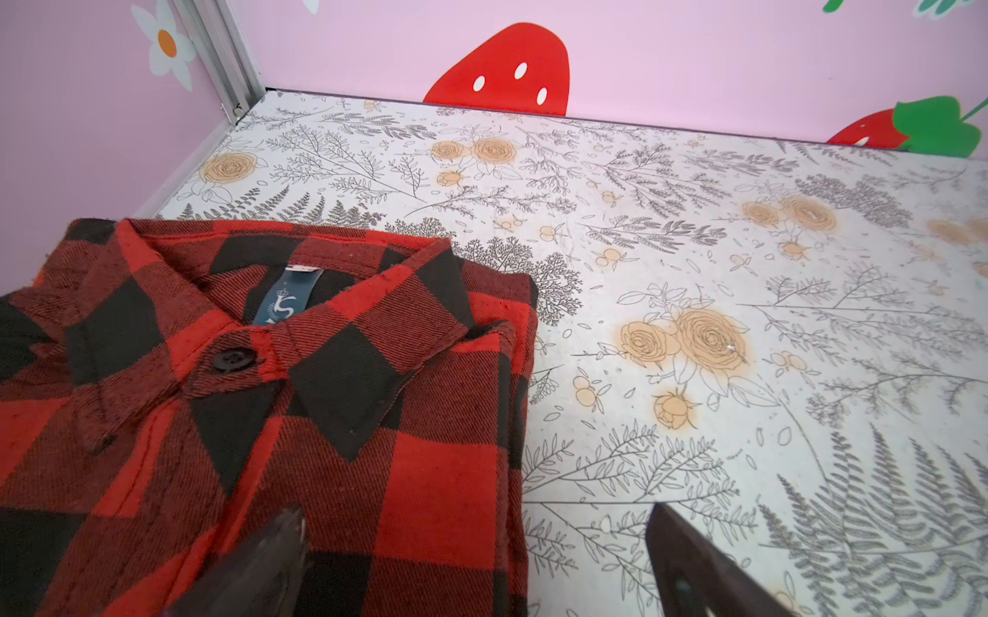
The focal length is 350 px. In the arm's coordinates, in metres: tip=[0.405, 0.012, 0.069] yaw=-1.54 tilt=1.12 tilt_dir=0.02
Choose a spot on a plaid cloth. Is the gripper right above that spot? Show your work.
Plaid cloth: pixel (156, 453)
Going straight down, the gripper lands at: (477, 533)
Gap right in the image: about -0.101 m
Gap up in the image: about 0.020 m
Image right, in the arm's axes = (cos(yaw), sin(yaw)) = (cos(-1.54), sin(-1.54)) = (0.031, -1.000)
Image up, in the arm's axes = (-sin(yaw), cos(yaw)) = (1.000, 0.031)
Move = gap right * image right + gap up * image up = -0.101 * (0.031, -1.000) + 0.020 * (1.000, 0.031) = (0.017, 0.102) m
Target = tip + move = (0.405, 0.012) + (0.017, 0.102) = (0.422, 0.114) m
Length of the move = sqrt(0.017^2 + 0.102^2) = 0.103 m
Lined up (within 0.02 m)? 0.103 >= 0.02, so no
